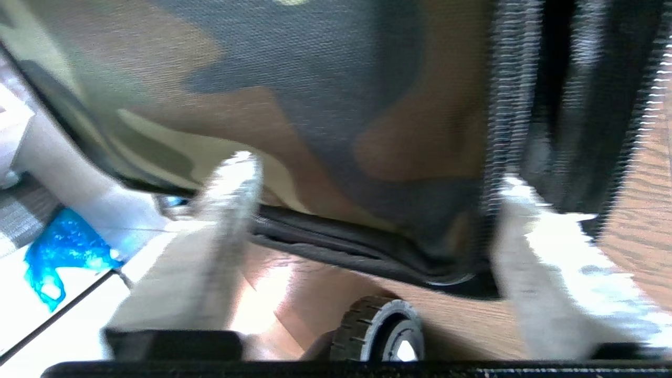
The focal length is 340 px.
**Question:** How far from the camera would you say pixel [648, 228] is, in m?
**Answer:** 0.238 meters

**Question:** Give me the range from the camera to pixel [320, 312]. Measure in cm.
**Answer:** 62.6 centimeters

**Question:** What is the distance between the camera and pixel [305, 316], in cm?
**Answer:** 67.3 centimeters

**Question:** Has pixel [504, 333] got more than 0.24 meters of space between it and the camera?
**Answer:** Yes

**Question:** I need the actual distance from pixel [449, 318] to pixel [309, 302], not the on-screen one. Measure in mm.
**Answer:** 275 millimeters

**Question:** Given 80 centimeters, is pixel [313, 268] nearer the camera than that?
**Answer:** Yes

